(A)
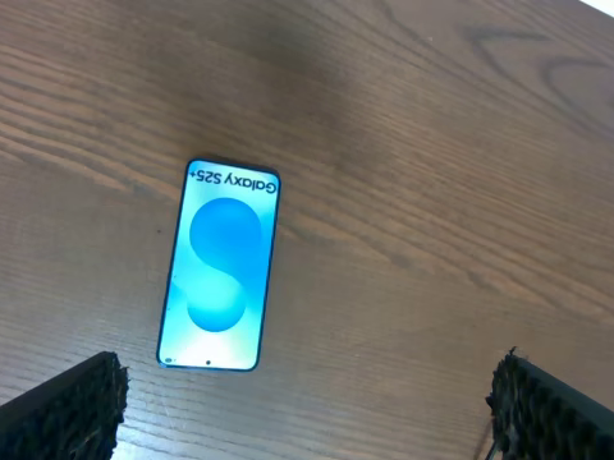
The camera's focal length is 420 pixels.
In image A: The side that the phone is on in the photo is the left.
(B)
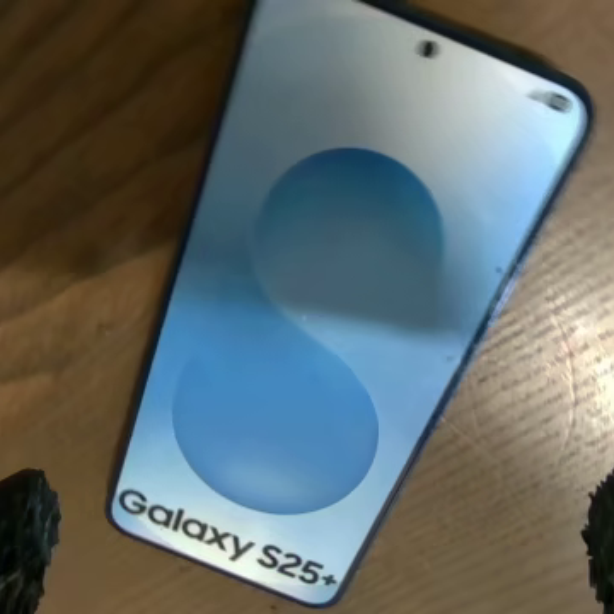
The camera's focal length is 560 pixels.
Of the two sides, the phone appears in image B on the right.
